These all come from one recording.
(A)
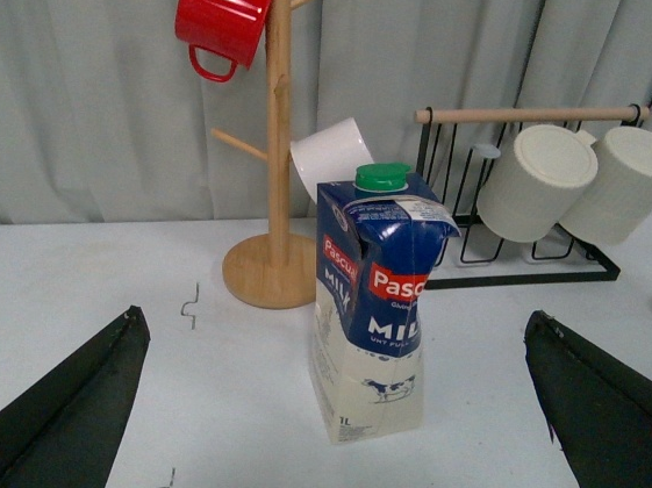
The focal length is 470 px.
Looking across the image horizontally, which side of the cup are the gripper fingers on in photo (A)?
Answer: right
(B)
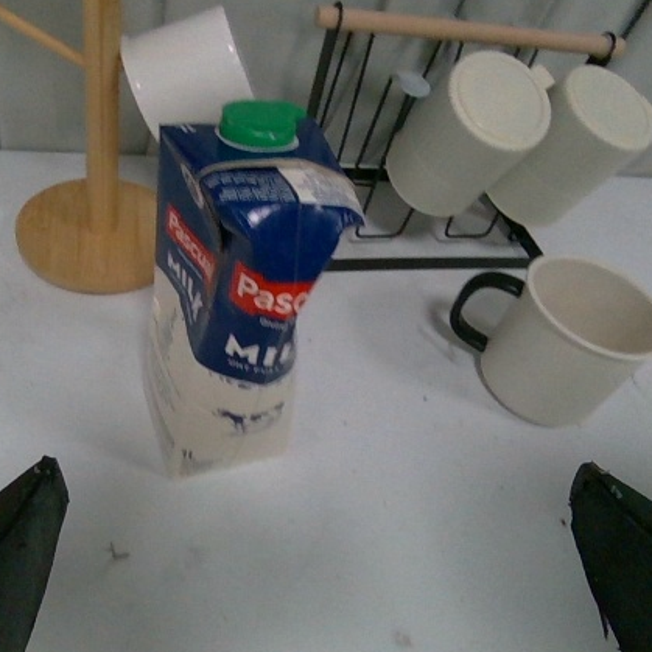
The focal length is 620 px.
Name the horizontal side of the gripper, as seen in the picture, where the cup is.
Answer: right
